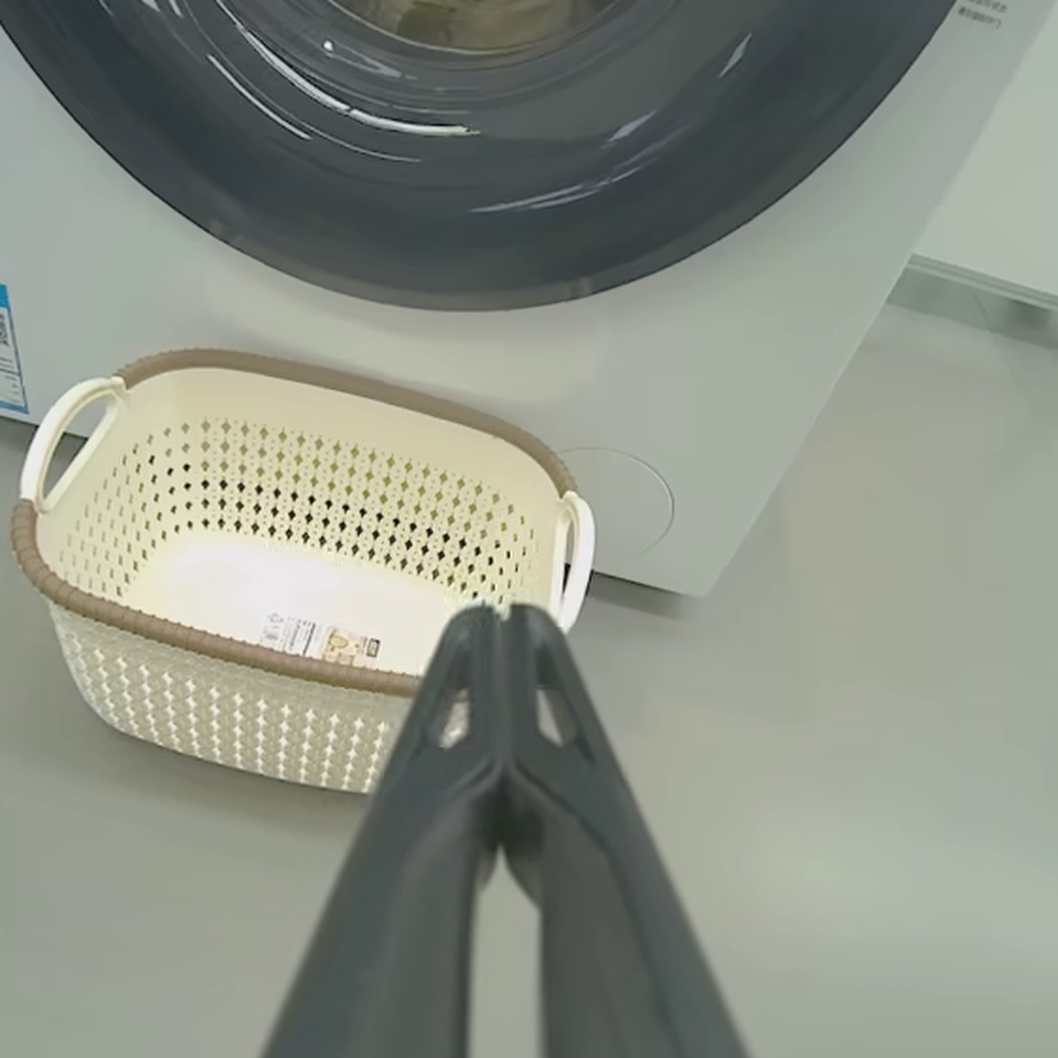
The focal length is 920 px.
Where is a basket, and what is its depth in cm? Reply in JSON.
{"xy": [290, 505], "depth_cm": 62.7}
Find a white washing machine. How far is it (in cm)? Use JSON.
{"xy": [482, 123], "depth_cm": 47.0}
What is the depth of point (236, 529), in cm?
63.0
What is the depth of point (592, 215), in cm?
44.9
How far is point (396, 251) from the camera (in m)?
0.475
